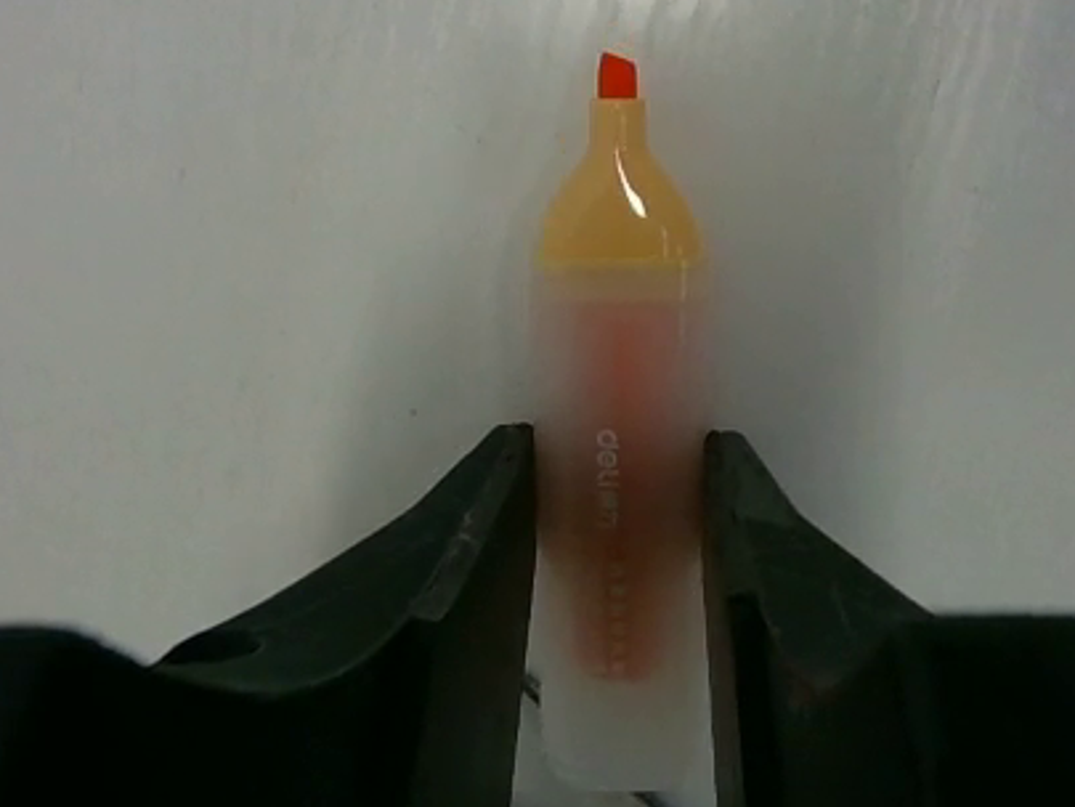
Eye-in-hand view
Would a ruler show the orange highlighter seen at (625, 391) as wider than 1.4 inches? No
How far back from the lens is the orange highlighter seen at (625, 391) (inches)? Estimated at 5.6 inches.
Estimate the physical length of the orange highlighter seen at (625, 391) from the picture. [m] It's about 0.109 metres long.
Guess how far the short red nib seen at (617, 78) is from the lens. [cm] I'd estimate 13.9 centimetres.
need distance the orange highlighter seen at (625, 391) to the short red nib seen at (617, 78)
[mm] Close to 42 millimetres.
